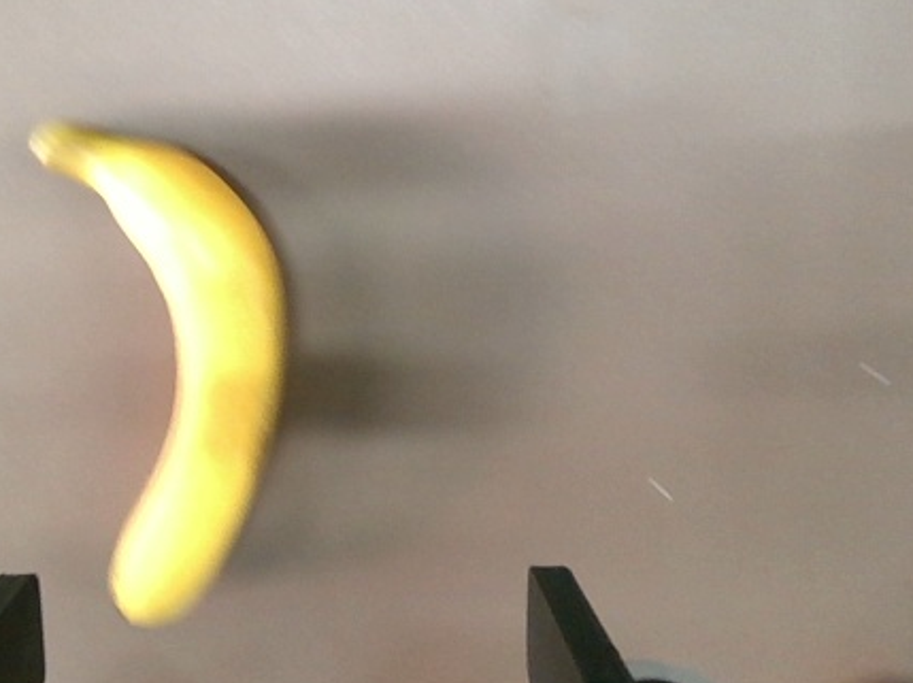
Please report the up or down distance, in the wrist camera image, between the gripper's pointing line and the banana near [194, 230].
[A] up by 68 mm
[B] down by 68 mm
A
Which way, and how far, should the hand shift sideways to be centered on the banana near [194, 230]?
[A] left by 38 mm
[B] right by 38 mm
A
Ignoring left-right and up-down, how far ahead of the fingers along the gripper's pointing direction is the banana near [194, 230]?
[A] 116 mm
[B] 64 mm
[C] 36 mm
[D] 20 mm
A
